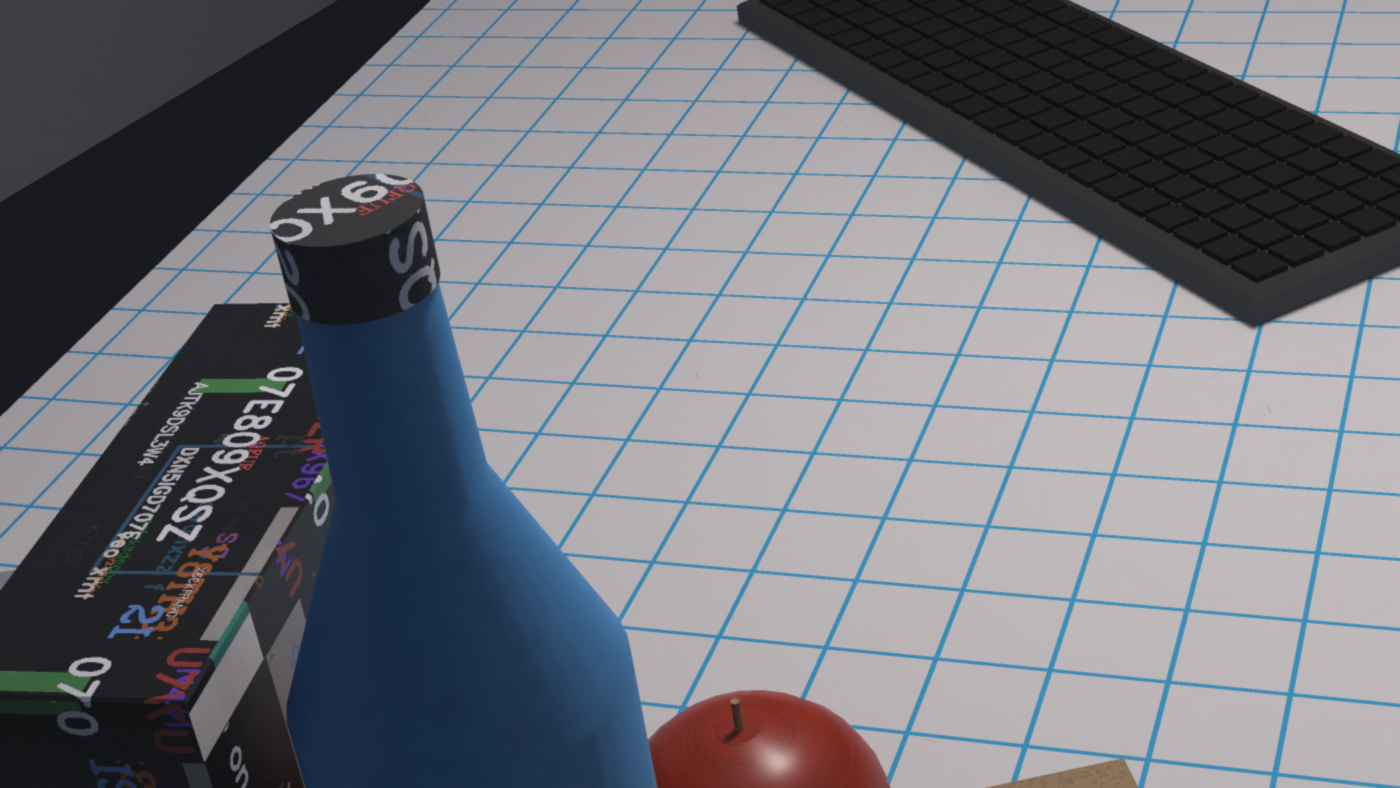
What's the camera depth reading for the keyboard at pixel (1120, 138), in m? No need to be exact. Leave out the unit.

1.07

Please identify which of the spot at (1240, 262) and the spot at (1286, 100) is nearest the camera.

spot at (1240, 262)

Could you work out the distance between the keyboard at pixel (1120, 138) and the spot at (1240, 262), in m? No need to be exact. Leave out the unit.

0.13

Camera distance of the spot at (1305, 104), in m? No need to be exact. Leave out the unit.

1.11

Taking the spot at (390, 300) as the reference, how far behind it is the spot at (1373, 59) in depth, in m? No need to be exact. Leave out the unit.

0.70

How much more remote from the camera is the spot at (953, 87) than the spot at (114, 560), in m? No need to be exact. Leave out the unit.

0.60

